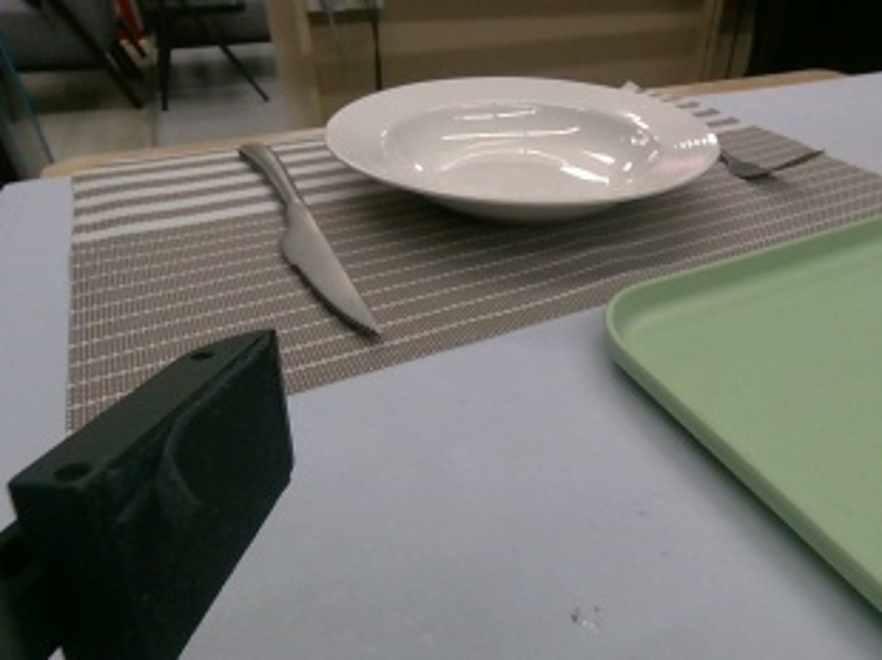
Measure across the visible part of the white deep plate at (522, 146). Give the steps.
True size ≈ 19.4 cm
Opposite edges: (331, 149), (718, 149)
Size in the image = 718 − 331 = 387 px
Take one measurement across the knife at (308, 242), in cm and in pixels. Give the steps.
True size ≈ 2.1 cm
Opposite edges: (283, 257), (322, 234)
Size in the image = √((322 − 283)² + (257 − 234)²) = 45 px
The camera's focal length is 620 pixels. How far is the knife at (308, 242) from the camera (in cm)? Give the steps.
Distance = focal length × true size ÷ size in the image = 620 × 2.1 ÷ 45 = 28.9 cm
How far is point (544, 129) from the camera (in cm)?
39.8
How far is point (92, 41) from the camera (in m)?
2.522
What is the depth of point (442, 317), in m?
0.246
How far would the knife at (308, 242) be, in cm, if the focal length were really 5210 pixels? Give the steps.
Distance = focal length × true size ÷ size in the image = 5210 × 2.1 ÷ 45 = 243.1 cm
